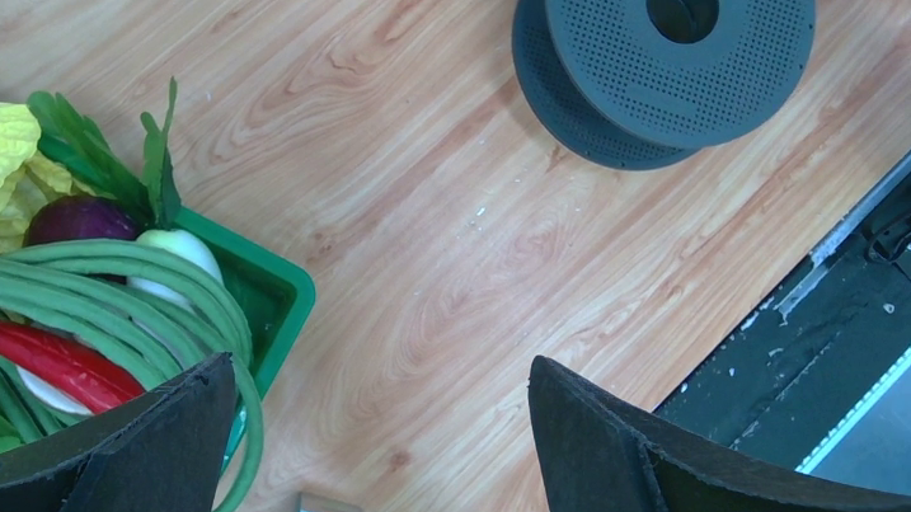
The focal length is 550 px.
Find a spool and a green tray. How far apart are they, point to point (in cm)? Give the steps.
Spool: pixel (658, 71), depth ≈ 36.9 cm
Green tray: pixel (287, 303), depth ≈ 37.4 cm
Difference in the image plane ≈ 29.7 cm
Depth difference = 37.4 - 36.9 = 0.5 cm
Straight-line distance = sqrt(difference in the image plane^2 + depth difference^2) = sqrt(29.7^2 + 0.5^2) = 29.7 cm
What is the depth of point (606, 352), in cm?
43.4
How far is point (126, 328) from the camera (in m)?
0.297
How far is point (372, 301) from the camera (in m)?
0.412
